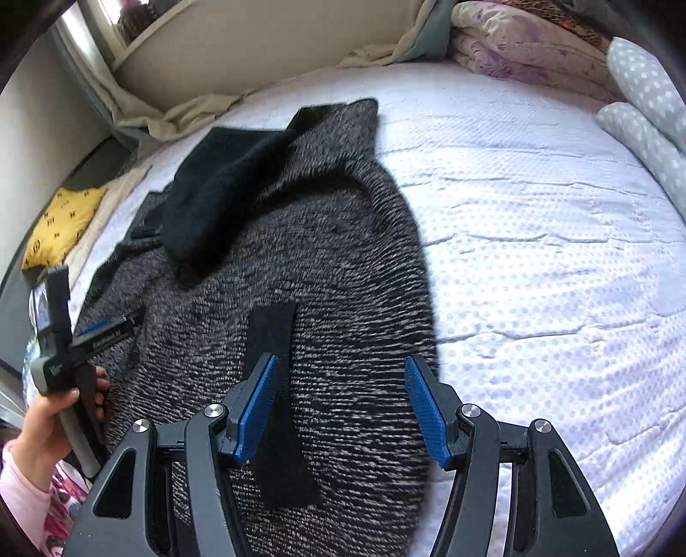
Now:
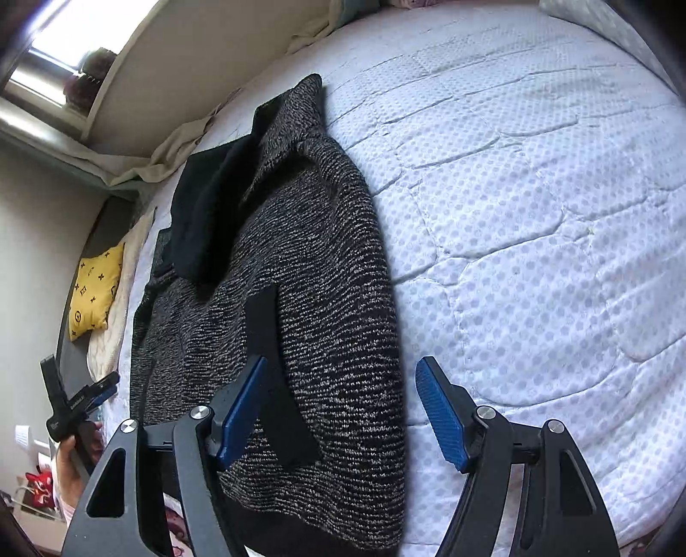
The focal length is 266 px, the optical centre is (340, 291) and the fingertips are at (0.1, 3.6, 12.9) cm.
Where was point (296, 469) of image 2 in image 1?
[279, 509]
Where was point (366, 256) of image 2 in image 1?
[420, 311]
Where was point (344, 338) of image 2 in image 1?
[387, 391]
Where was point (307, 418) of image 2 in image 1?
[311, 460]
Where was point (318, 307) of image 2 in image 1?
[349, 346]
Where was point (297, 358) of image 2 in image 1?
[312, 393]
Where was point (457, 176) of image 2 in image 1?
[508, 258]
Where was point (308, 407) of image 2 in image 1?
[316, 448]
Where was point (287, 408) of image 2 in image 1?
[287, 445]
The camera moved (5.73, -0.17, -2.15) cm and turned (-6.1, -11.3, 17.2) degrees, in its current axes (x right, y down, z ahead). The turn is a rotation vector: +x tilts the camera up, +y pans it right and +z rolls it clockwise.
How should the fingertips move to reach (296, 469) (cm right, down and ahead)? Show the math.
Same point in image 1: (279, 509)
Lens distortion: too large to triangulate
Depth by eye ≈ 14.6 cm
Right of the camera ≈ -3.0 cm
Down from the camera ≈ 11.9 cm
Offset = (right, down, depth) - fingertips = (-3.0, 11.9, 14.6) - (0.1, 3.6, 12.9) = (-3.1, 8.3, 1.7) cm
Between the fingers? no
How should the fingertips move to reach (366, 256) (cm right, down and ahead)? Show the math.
Same point in image 1: (420, 311)
Lens distortion: small
Without the rotation = (420, 311) rotated by (6.1, 11.3, -17.2) degrees = (479, 248)
Shift in x = 479 - 366 = 113 px
Pixels from centre = 479 - 340 = 139 px
Depth = (focal length * move right - pixels from centre * move ahead) / shift = (266 * 5.73 - 139 * (-2.15)) / 113 = (1524.18 - (-298.85)) / 113 = 1823.03 / 113 = 16.1 cm
Right of the camera = (x - centre x) * depth / focal length = (366 - 340) * 16.1 / 266 = 1.6 cm
Down from the camera = (y - centre y) * depth / focal length = (256 - 291) * 16.1 / 266 = -2.1 cm
Offset = (right, down, depth) - fingertips = (1.6, -2.1, 16.1) - (0.1, 3.6, 12.9) = (1.5, -5.7, 3.2) cm
Between the fingers? no
